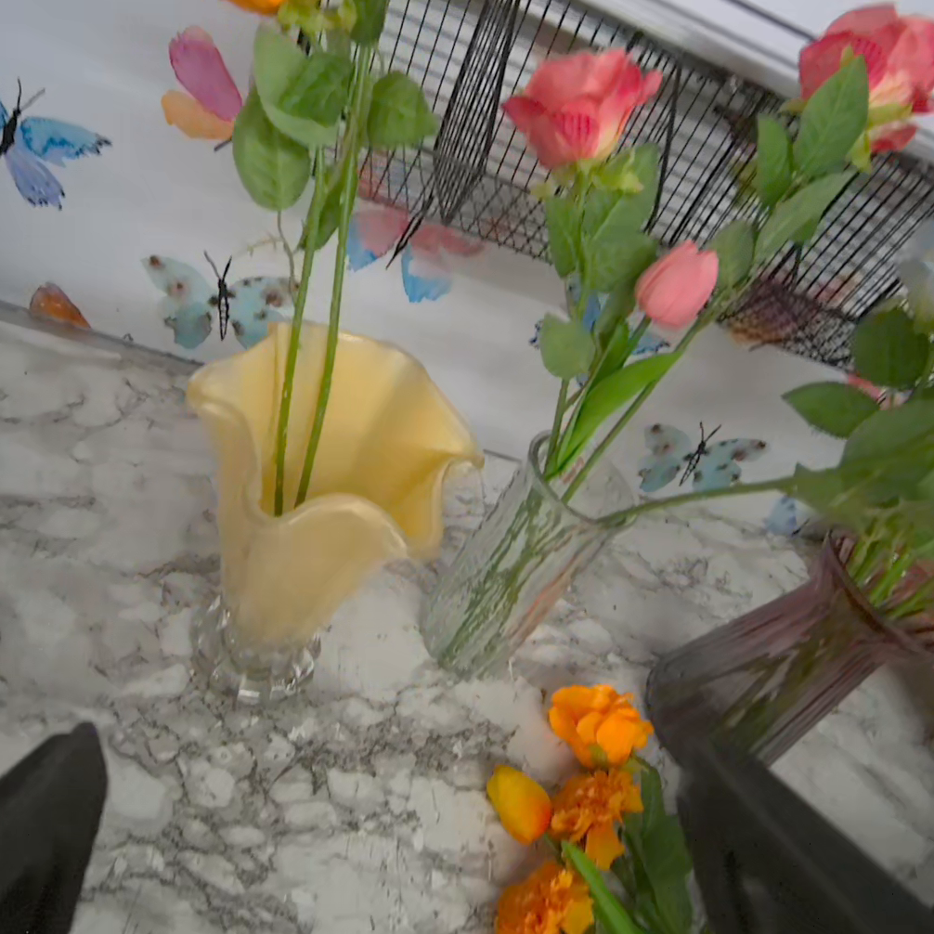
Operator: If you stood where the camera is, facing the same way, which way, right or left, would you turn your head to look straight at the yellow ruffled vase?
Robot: Left.
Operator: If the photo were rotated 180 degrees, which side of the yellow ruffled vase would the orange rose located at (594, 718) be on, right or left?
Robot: Left.
